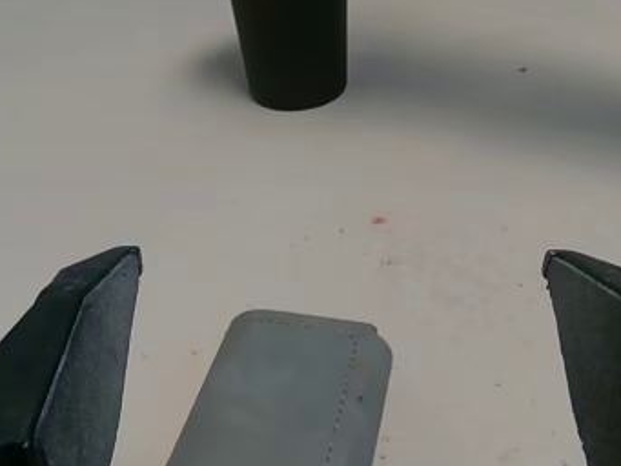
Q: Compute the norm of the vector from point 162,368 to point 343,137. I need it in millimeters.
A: Estimated: 172 millimeters.
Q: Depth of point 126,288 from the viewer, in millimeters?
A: That's 110 millimeters.
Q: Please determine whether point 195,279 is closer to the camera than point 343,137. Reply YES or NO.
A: YES
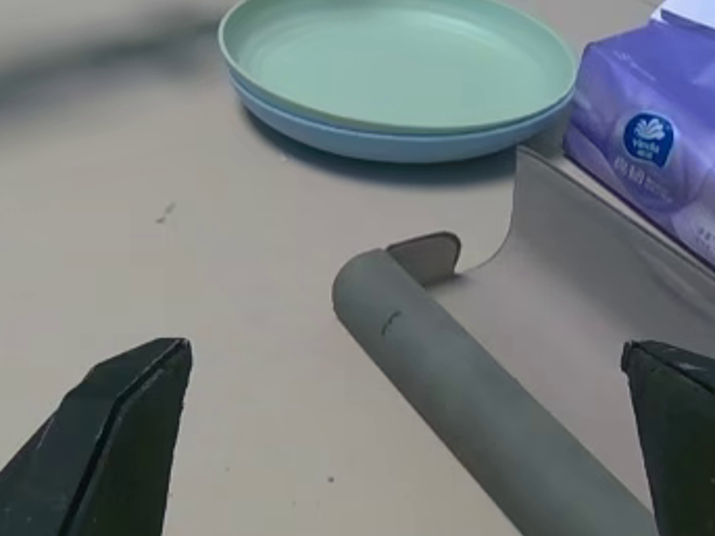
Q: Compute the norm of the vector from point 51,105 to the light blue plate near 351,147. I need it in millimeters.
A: Estimated: 168 millimeters.
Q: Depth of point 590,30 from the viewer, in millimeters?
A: That's 553 millimeters.
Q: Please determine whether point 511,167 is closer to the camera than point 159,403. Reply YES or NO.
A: NO
